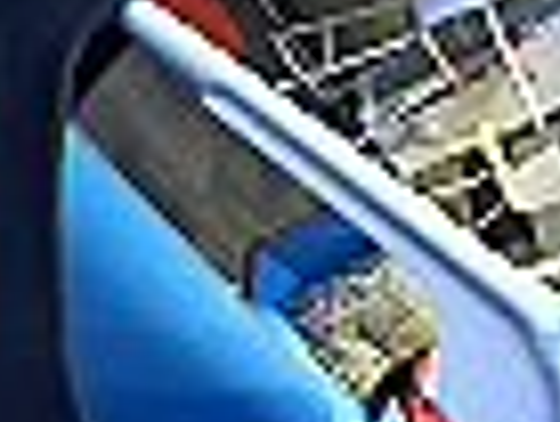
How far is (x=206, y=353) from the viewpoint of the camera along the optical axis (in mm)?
863

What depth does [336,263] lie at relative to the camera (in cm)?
162.6

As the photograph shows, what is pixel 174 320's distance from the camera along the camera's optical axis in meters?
0.845

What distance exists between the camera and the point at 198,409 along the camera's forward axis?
2.889ft

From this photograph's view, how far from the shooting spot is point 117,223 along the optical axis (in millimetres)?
806

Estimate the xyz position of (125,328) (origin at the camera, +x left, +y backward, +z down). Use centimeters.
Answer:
(16.5, -83.1, 13.0)

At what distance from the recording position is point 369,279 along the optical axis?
1631 millimetres

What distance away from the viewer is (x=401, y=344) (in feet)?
5.390

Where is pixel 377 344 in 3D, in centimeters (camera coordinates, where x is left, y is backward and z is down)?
(-22.1, -162.3, 30.3)

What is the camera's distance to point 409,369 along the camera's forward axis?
171.1cm

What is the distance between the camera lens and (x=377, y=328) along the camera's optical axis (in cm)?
162.6

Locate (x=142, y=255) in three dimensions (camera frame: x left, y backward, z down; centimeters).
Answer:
(14.6, -82.3, 4.9)

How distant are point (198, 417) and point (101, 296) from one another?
19.6 cm
